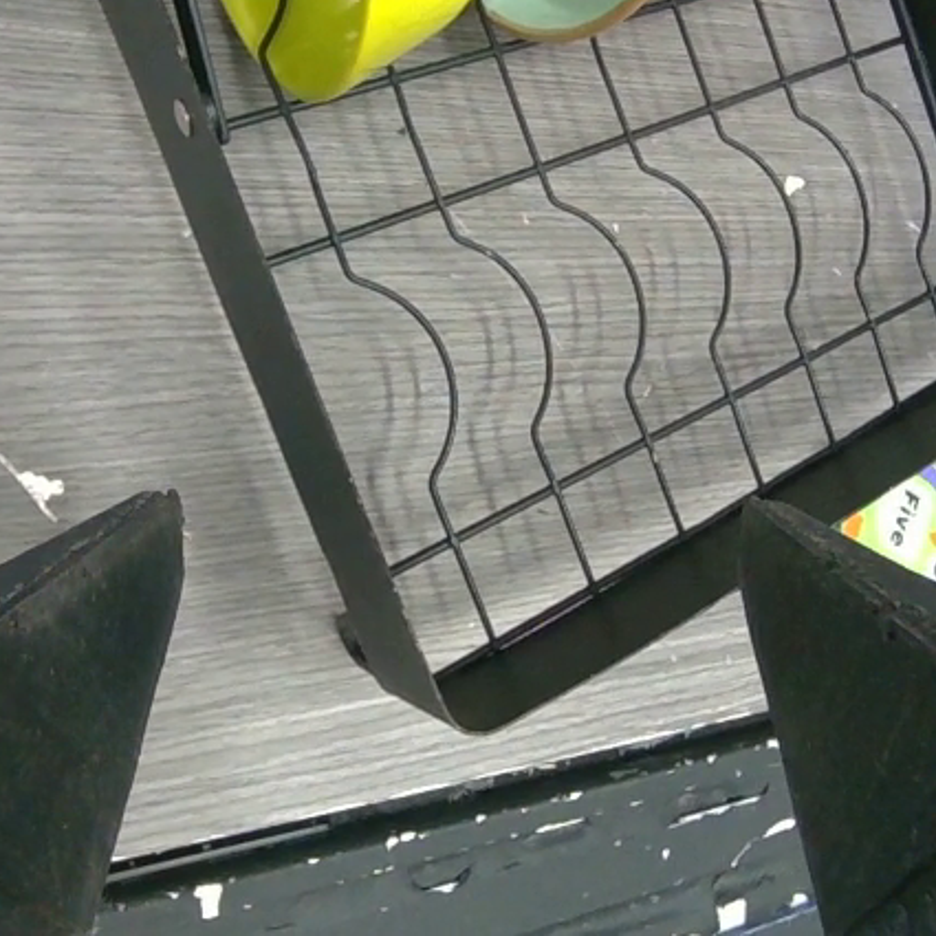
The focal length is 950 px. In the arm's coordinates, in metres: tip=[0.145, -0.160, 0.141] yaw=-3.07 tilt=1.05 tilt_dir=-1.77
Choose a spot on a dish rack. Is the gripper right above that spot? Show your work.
Dish rack: pixel (683, 263)
Where the gripper would land: (264, 525)
Error right in the picture ≈ 0.142 m
Error up in the picture ≈ 0.091 m
Picture right, in the arm's axes = (cos(yaw), sin(yaw)) = (cos(-3.07), sin(-3.07)) = (-0.997, -0.072)
Picture up, in the arm's axes = (-sin(yaw), cos(yaw)) = (0.072, -0.997)
Move = error right × picture right + error up × picture up = 0.142 × (-0.997, -0.072) + 0.091 × (0.072, -0.997) = (-0.135, -0.101) m
Target = tip + move = (0.145, -0.160) + (-0.135, -0.101) = (0.010, -0.261) m
Length of the move = √((-0.135)² + (-0.101)²) = 0.169 m
Lined up (within 0.02 m)? 0.169 ≥ 0.02, so no
